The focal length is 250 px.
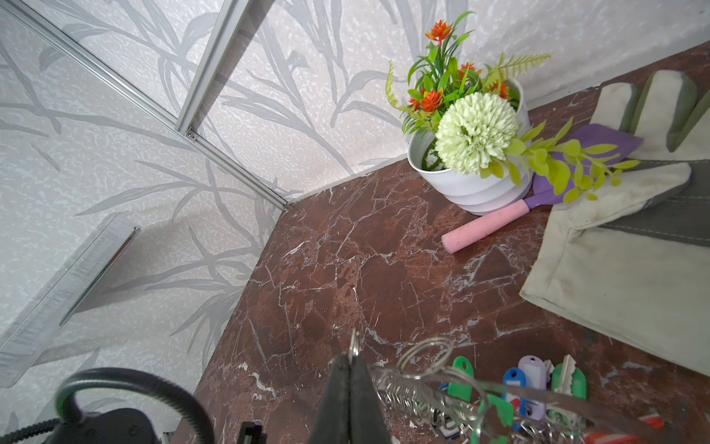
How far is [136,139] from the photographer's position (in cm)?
72.8

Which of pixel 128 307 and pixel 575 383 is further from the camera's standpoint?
pixel 128 307

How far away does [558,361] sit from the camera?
8.59 inches

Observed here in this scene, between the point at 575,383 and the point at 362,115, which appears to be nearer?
the point at 575,383

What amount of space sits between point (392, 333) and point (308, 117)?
48.2 centimetres

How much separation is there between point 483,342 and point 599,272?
4.70 inches

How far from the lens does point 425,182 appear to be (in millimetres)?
454

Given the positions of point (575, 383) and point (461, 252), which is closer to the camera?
point (575, 383)

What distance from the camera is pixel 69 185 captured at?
630 millimetres

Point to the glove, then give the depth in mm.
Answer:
(615, 276), 216 mm

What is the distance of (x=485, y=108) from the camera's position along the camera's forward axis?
20.1 cm

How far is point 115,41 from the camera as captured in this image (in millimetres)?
605

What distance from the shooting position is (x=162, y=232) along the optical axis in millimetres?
746

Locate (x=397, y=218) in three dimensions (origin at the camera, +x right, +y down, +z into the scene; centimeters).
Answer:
(9.5, -0.8, 45.9)

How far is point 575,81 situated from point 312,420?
1.909 feet

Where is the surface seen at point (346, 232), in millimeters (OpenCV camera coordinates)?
(2, 19, 555)

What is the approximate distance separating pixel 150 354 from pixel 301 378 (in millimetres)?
550

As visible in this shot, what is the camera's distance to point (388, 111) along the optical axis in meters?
0.512
